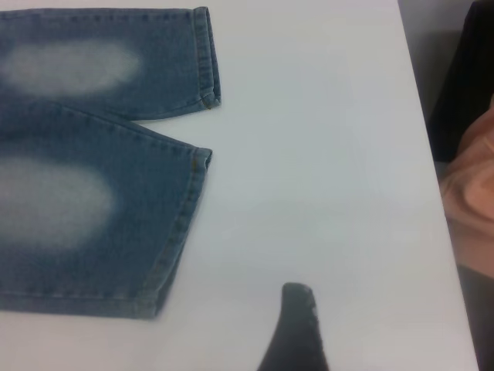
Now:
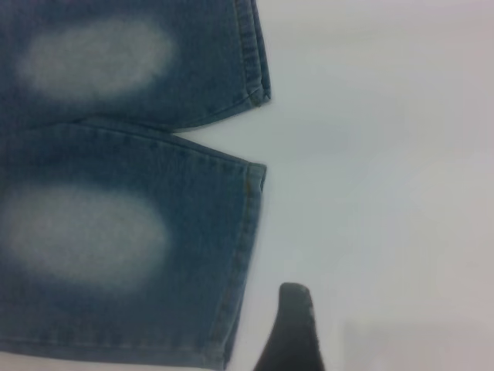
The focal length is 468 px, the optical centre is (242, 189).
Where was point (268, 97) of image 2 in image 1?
[218, 101]
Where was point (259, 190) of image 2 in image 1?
[204, 167]
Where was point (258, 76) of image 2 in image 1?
[211, 86]
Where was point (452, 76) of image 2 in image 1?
[371, 97]
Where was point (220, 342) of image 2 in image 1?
[154, 292]
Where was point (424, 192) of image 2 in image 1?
[349, 178]
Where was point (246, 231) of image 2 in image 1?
[189, 200]
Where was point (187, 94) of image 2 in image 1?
[147, 96]
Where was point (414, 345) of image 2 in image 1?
[339, 301]
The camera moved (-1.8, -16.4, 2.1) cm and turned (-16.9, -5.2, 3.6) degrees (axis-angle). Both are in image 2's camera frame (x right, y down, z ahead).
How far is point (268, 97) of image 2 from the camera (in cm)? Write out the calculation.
Match in image 1: (218, 101)
Lens distortion: small
Without the rotation = (218, 101) rotated by (16.9, 5.2, -3.6) degrees = (250, -54)
Parallax in y = -54 - 97 = -151 px
Pixels from centre = -54 - 189 = -243 px
Depth = (focal length * move down - pixels from centre * move ahead) / parallax = (468 * (-16.4) - (-243) * 2.1) / (-151) = (-7675.2 - (-510.3)) / (-151) = -7164.9 / (-151) = 47.4 cm
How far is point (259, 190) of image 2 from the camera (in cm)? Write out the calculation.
Match in image 1: (204, 167)
Lens distortion: small
Without the rotation = (204, 167) rotated by (16.9, 5.2, -3.6) degrees = (240, 24)
Parallax in y = 24 - 190 = -166 px
Pixels from centre = 24 - 189 = -165 px
Depth = (focal length * move down - pixels from centre * move ahead) / parallax = (468 * (-16.4) - (-165) * 2.1) / (-166) = (-7675.2 - (-346.5)) / (-166) = -7328.7 / (-166) = 44.1 cm
